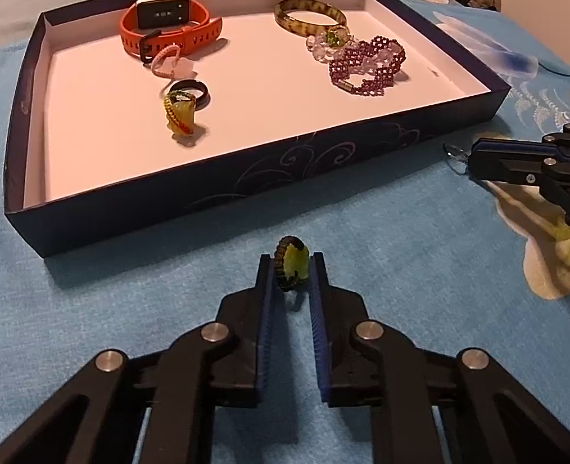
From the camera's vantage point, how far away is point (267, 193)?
0.153 m

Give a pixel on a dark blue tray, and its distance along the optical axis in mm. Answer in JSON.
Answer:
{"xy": [229, 181], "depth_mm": 134}

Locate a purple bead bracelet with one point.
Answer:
(367, 63)

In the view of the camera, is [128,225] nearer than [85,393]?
No

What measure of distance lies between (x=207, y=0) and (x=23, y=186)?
202 millimetres

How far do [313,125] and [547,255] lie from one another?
15.8cm

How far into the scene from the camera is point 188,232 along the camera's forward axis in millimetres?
137

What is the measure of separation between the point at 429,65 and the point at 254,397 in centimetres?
27.2

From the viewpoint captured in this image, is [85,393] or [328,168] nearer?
[85,393]

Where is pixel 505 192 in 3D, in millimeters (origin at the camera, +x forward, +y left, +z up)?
(179, -133, 19)

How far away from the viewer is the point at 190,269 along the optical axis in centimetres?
13.0

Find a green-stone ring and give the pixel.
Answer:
[293,270]

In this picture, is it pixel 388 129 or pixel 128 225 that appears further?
pixel 388 129

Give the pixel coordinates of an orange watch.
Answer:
(167,30)

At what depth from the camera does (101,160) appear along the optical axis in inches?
5.81

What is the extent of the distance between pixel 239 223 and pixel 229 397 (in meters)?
0.082

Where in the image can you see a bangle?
(310,13)

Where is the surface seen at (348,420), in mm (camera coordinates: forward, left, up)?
(108, -22, -67)

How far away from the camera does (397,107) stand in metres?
0.203

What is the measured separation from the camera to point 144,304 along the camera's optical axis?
11.9 cm

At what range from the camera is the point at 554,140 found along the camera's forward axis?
14.7 centimetres

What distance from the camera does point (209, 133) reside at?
167mm
